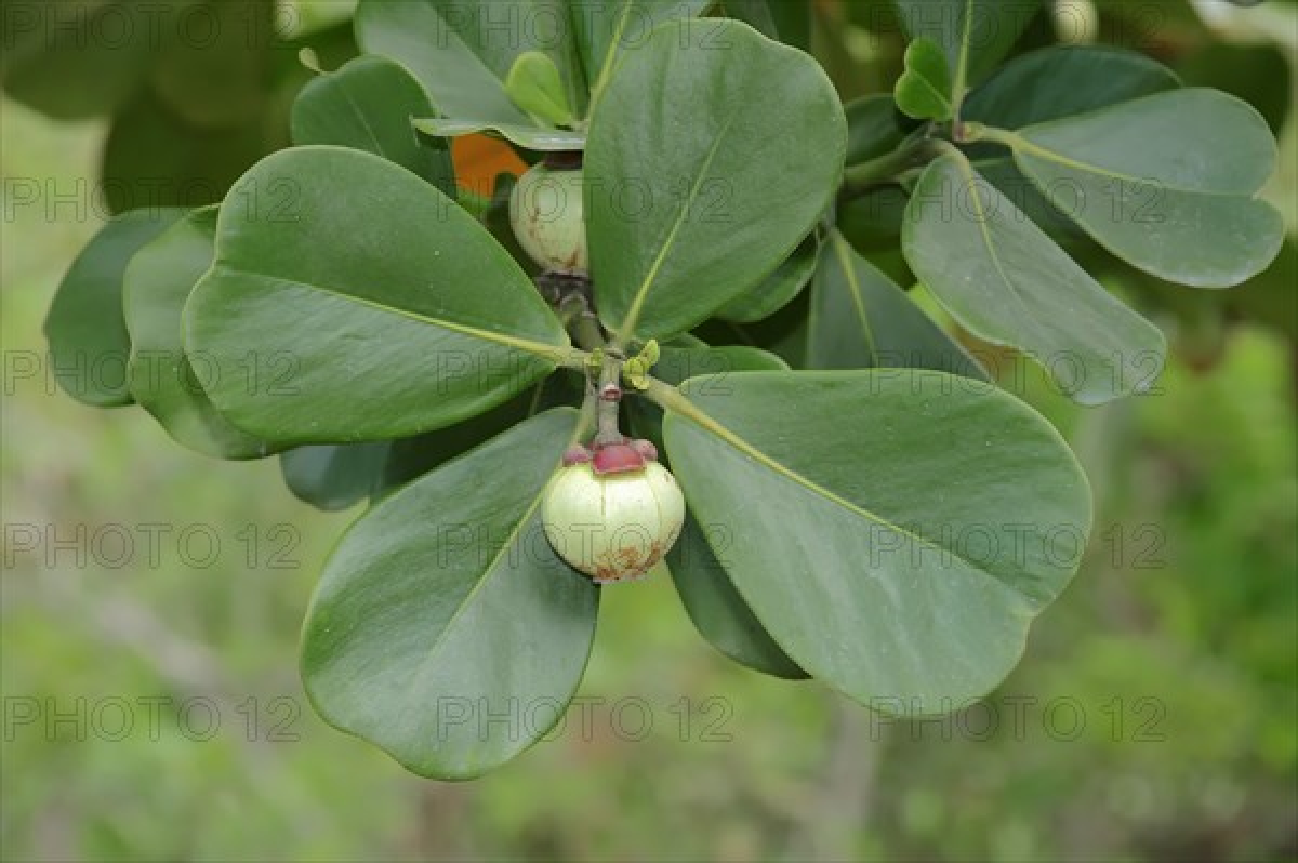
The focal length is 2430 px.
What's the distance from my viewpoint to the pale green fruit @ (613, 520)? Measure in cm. 74.1 centimetres
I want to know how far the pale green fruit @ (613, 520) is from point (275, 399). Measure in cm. 10.9 centimetres
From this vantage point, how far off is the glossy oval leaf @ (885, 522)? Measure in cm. 76.0 centimetres
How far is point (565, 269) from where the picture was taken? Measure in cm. 80.6 centimetres
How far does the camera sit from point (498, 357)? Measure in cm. 76.6 centimetres
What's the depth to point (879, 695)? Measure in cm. 74.1 centimetres
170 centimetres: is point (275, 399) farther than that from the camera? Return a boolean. false
